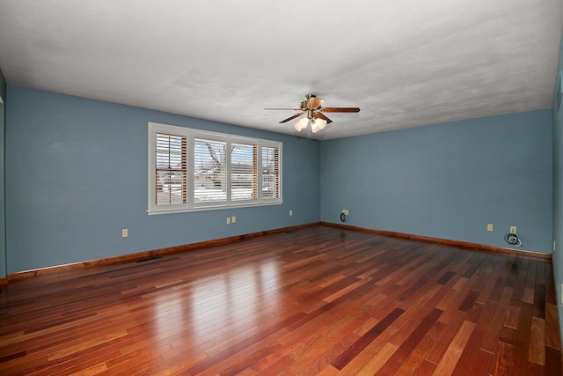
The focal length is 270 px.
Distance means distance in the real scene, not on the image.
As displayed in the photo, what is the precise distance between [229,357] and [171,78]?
286cm

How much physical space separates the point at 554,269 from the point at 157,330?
4.40 metres

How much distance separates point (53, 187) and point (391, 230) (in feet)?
20.2

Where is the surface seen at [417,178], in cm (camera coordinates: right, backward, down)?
(289, -564, -21)

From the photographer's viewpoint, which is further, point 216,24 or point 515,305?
point 515,305

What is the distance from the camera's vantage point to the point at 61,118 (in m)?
3.60

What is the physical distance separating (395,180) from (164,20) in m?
5.40

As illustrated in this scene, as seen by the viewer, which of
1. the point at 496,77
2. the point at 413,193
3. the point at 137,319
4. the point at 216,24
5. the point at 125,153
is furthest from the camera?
the point at 413,193

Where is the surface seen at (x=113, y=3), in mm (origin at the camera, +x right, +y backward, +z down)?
(-1128, -1776, -1231)

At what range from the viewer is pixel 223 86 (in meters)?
3.30

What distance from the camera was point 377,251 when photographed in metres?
4.61

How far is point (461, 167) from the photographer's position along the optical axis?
505 centimetres

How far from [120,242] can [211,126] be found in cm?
254

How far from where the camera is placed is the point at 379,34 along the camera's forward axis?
2129mm

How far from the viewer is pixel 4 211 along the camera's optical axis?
10.3 feet

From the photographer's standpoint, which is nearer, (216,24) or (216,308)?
(216,24)

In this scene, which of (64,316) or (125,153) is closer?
(64,316)

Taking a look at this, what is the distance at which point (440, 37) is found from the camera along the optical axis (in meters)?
2.17

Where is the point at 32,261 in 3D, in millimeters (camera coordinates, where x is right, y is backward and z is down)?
(-3217, -3434, 945)

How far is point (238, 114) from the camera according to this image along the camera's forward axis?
459cm

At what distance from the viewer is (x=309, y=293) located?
288 centimetres

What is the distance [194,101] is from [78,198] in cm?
213

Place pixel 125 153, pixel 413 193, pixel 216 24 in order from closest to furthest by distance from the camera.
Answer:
pixel 216 24, pixel 125 153, pixel 413 193
